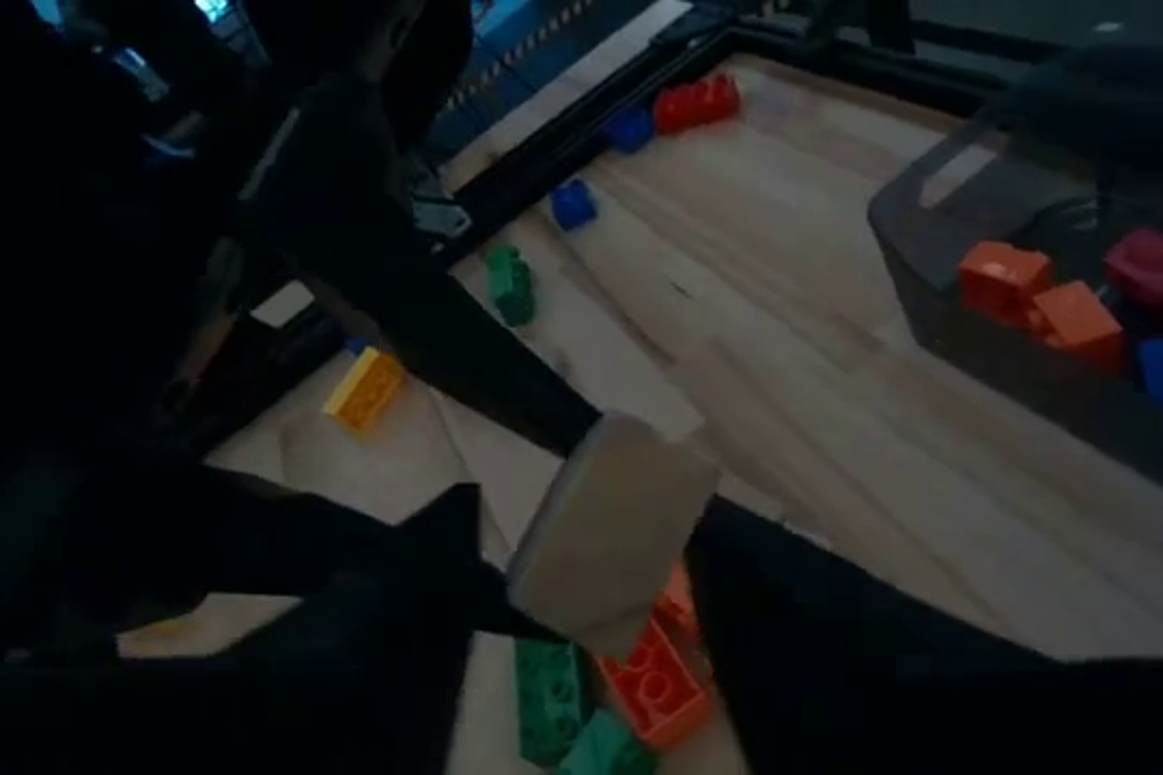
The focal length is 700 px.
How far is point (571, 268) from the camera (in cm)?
54.4
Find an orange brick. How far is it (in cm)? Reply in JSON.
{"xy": [1002, 272], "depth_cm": 31.9}
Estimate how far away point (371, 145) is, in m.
0.111
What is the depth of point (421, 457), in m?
0.494
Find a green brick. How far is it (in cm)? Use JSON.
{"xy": [552, 670], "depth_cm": 32.8}
